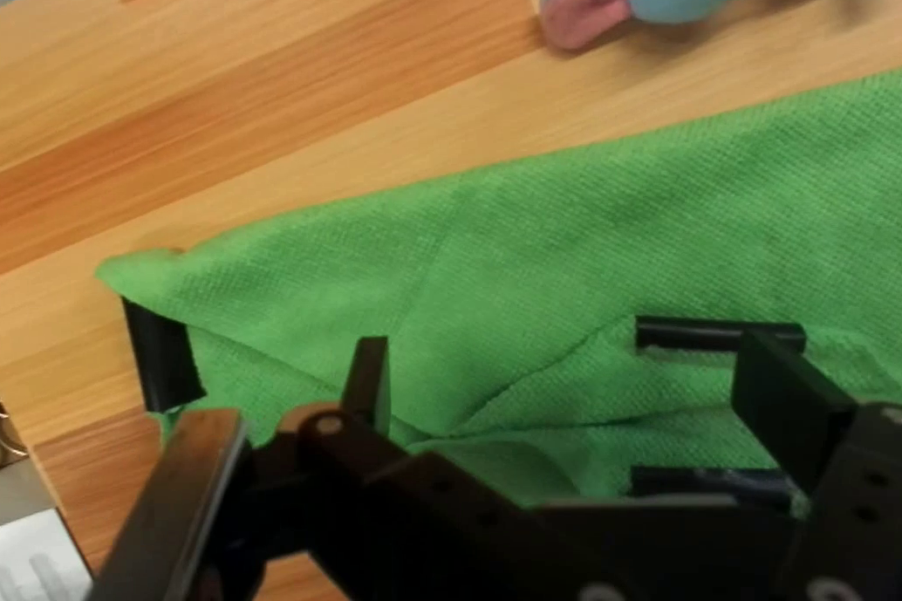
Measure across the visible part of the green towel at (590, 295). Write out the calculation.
True size ≈ 11.0 cm
Edge pixels: (556, 152), (631, 466)
Size in the image = √((631 - 556)² + (466 - 152)²) = 323 px
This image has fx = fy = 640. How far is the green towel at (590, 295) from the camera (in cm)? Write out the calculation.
Depth = focal length · true size / size in the image = 640 · 11.0 / 323 = 21.8 cm
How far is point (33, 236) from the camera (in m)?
0.236
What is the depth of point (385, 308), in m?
0.225
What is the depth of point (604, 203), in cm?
20.7
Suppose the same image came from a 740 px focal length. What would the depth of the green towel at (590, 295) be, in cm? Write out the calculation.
Depth = focal length · true size / size in the image = 740 · 11.0 / 323 = 25.2 cm
